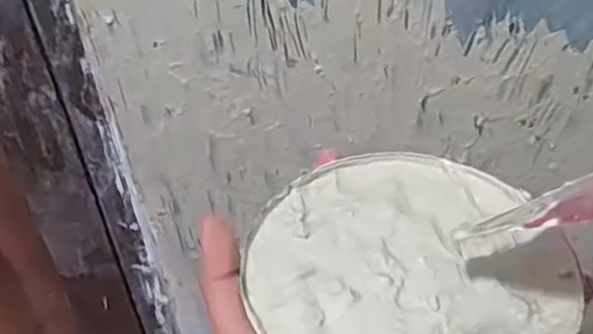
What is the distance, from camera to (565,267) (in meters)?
0.29

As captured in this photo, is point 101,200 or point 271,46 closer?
point 271,46

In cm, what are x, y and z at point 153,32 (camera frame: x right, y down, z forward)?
(-10.0, -9.6, 44.0)

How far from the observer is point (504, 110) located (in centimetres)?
44.7

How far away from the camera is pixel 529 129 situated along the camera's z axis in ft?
1.49

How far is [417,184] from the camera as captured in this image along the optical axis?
336mm

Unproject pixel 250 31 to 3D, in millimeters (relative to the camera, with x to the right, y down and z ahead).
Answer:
(-31, -95, 432)

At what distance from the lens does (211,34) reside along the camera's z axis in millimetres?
437

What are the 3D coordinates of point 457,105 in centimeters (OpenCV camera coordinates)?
(11.7, -4.5, 44.9)

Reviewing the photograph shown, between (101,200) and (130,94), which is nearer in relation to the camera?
(130,94)

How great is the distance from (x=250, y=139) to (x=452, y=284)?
243 mm

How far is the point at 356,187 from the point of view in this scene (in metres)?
0.34

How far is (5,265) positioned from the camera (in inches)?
40.64

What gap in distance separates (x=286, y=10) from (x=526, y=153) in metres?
0.21

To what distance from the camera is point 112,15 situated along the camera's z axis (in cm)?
43.6

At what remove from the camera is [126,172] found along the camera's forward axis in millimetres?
529

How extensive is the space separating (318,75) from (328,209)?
154 millimetres

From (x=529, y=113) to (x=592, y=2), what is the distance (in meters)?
0.09

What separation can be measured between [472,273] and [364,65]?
19.3 cm

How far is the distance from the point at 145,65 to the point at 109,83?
3.7cm
